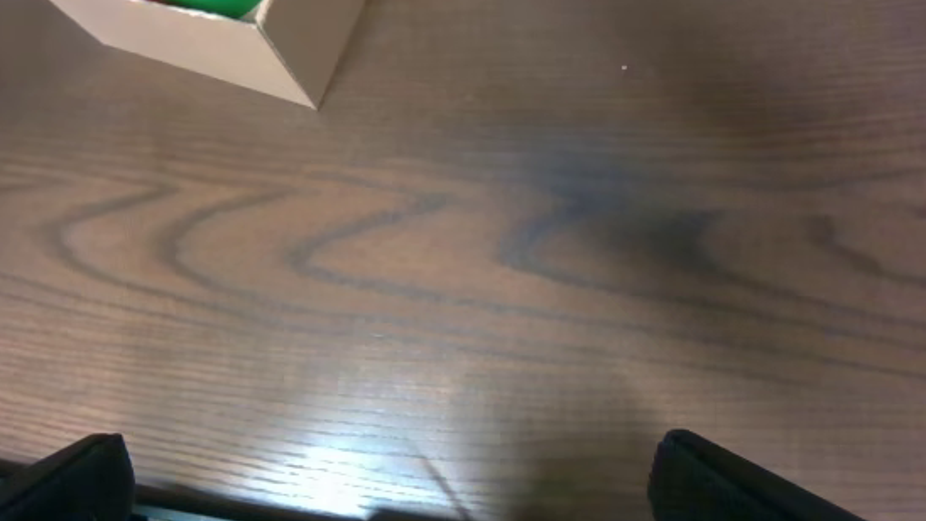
Relative to my fingers, the box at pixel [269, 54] is on my left.
In the gripper's forward direction, the gap from the tips to the box measures 0.27 metres.
In gripper coordinates, the vertical delta from the gripper's pointing axis to the box is 0.05 metres up.
